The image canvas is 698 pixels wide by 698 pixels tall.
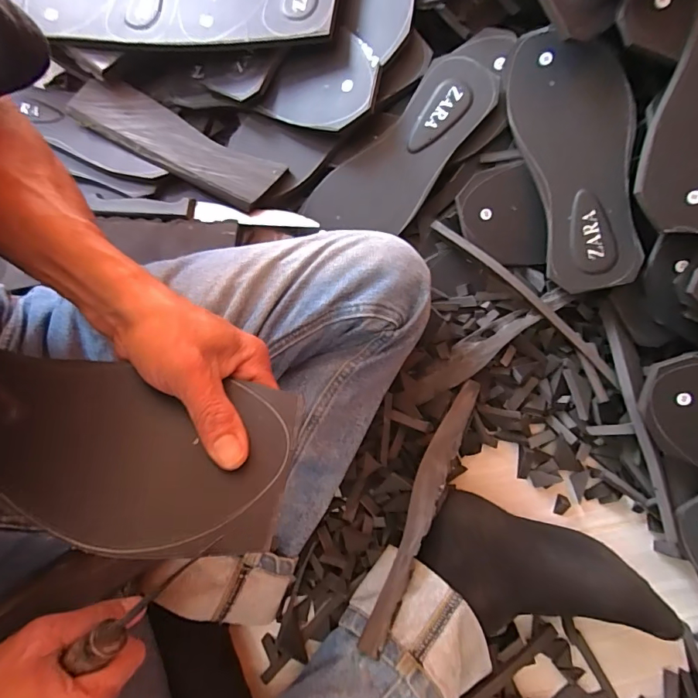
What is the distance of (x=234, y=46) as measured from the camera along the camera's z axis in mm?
455

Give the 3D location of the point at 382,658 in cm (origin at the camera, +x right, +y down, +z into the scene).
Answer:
(2.7, 24.7, 34.9)

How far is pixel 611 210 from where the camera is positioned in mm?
407

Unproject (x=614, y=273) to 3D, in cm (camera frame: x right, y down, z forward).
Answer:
(24.7, -7.0, 40.8)

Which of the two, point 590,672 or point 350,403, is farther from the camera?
point 590,672

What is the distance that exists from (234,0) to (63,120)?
0.232 m

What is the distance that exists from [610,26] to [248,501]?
0.479 metres

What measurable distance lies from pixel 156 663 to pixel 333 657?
0.144m

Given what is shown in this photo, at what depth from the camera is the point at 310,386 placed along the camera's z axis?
1.212 feet

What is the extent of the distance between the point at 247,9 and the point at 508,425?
504mm

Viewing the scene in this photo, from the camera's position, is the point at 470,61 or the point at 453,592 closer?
the point at 453,592

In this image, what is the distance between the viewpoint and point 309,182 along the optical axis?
1.574 ft

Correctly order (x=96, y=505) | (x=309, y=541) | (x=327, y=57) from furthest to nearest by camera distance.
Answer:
(x=327, y=57) > (x=309, y=541) > (x=96, y=505)

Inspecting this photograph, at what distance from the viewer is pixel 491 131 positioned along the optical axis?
0.440 metres

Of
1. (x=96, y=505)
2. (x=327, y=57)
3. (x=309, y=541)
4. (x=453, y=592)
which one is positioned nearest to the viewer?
(x=96, y=505)

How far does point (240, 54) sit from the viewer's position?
46.7 centimetres

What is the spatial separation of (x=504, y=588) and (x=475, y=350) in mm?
213

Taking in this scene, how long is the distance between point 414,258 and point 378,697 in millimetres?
345

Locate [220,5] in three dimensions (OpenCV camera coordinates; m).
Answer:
(-0.135, -0.361, 0.459)

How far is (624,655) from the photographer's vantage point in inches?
16.39

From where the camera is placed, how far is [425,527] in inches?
15.31

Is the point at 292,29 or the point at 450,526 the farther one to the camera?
the point at 292,29

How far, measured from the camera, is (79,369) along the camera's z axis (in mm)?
260
